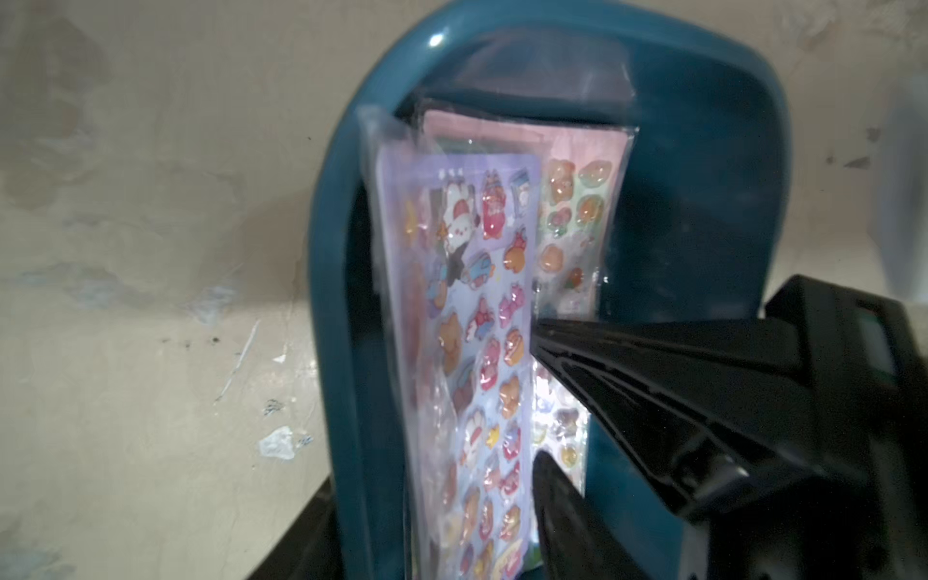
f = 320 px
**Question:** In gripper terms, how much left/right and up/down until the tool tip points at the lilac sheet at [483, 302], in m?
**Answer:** right 0.012 metres, up 0.031 metres

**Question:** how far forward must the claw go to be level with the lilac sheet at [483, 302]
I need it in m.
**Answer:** 0.036 metres

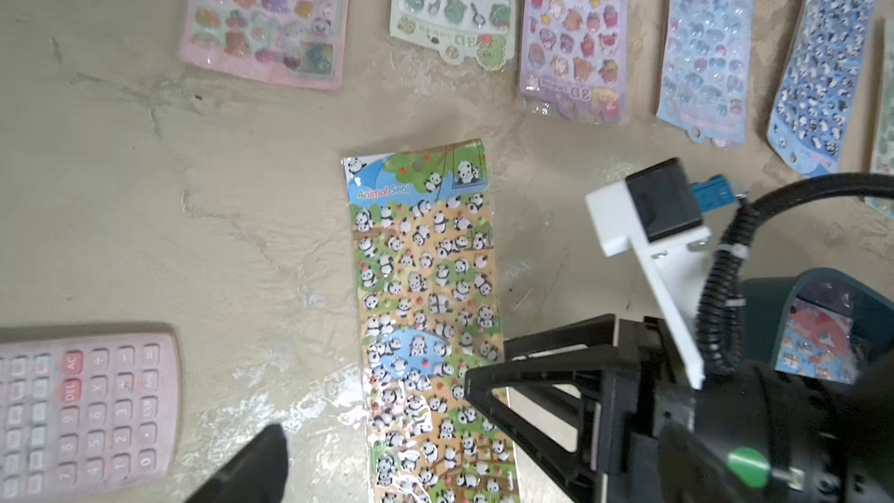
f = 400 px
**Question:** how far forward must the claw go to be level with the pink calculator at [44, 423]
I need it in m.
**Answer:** 0.076 metres

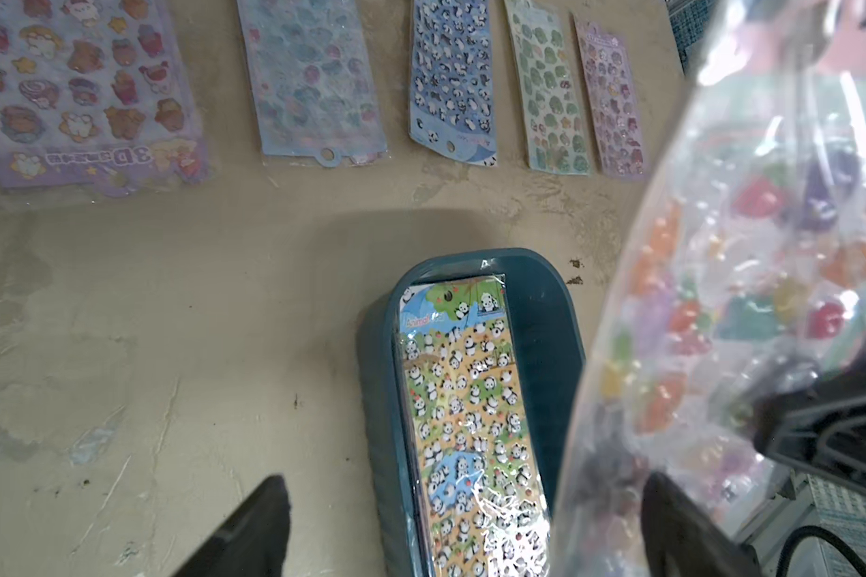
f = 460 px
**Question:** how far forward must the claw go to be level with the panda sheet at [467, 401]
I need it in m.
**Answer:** 0.182 metres

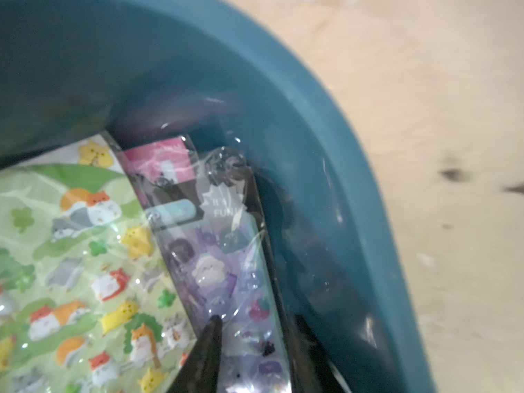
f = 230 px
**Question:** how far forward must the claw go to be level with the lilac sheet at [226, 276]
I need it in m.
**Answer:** 0.009 metres

